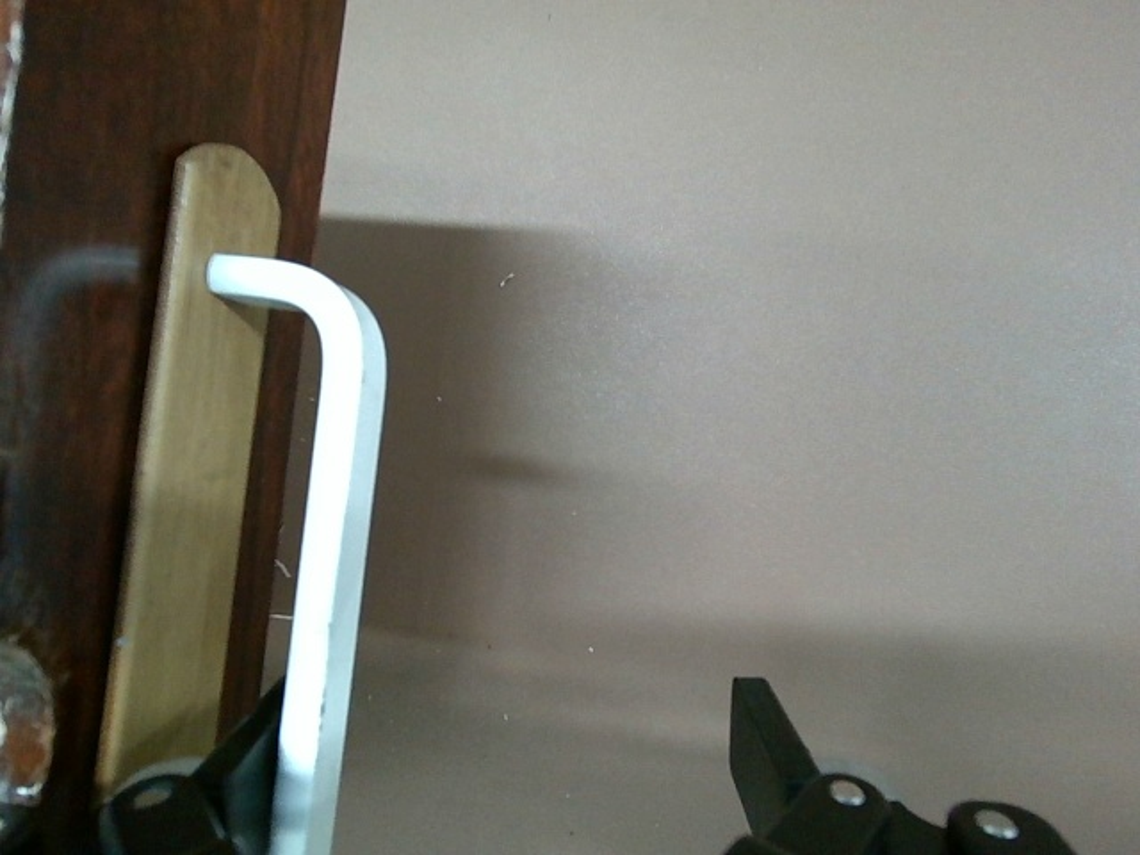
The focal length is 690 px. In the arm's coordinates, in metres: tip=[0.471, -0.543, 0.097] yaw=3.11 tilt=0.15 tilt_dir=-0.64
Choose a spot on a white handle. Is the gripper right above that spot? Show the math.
White handle: at (353, 364)
Going straight down, the gripper lands at: (584, 592)
Offset right in the picture ≈ -0.017 m
Offset up in the picture ≈ 0.074 m
Picture right, in the arm's axes = (cos(yaw), sin(yaw)) = (cos(3.11), sin(3.11)) = (-1.000, 0.032)
Picture up, in the arm's axes = (-sin(yaw), cos(yaw)) = (-0.032, -1.000)
Move = offset right · picture right + offset up · picture up = -0.017 · (-1.000, 0.032) + 0.074 · (-0.032, -1.000) = (0.015, -0.075) m
New position = tip + move = (0.471, -0.543) + (0.015, -0.075) = (0.486, -0.618) m
Length of the move = √(0.015² + (-0.075)²) = 0.076 m
Lined up (within 0.02 m)? 0.076 ≥ 0.02, so no
